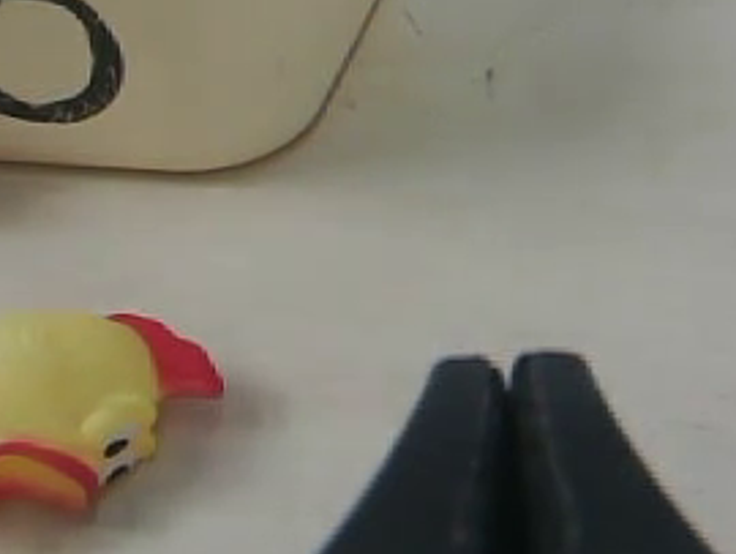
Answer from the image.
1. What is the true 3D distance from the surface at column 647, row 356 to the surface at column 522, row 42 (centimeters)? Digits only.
19.8
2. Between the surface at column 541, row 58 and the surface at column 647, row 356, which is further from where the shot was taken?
surface at column 541, row 58
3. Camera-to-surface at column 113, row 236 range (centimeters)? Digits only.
47.4
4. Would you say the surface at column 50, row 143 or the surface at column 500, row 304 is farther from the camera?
surface at column 50, row 143
